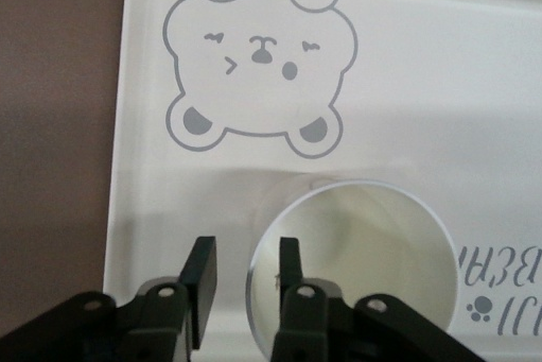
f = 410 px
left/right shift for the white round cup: right: 61 mm
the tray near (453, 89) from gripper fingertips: 155 mm
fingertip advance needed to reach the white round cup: 46 mm
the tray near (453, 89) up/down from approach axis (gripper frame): up: 73 mm
